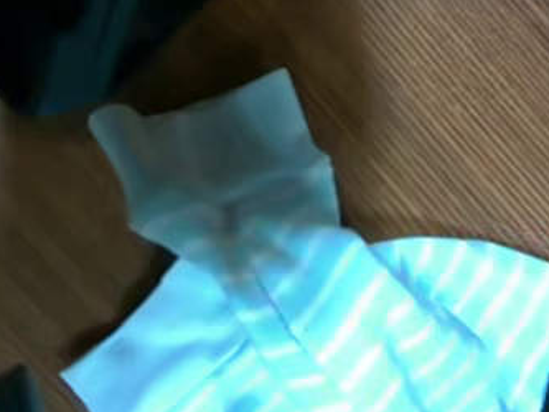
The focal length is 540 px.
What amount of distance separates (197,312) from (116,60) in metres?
0.101

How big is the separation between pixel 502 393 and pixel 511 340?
19 mm

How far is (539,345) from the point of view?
0.561 ft

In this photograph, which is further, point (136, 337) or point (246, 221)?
point (136, 337)

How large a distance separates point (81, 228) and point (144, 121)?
4.5cm

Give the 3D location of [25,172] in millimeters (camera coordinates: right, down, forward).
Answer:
(-82, -11, 180)

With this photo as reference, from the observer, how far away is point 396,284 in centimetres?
15.3

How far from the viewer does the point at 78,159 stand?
0.585 feet

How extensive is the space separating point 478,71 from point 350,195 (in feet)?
0.184

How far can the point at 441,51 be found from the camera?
0.541 ft

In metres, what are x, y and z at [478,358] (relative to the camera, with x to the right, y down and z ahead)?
(0.067, 0.050, 0.171)

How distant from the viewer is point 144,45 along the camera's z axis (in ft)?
0.353

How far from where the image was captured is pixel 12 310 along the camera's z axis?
0.186 meters

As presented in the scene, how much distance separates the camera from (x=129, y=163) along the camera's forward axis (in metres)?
0.158

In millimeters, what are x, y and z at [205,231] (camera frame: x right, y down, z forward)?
(-20, 7, 158)

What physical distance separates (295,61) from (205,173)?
4.6 cm

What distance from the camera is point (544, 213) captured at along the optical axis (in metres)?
0.168

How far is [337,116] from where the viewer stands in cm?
17.0

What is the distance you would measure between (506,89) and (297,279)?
89mm

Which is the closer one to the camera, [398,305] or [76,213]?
[398,305]

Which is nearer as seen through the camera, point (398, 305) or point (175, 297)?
point (398, 305)
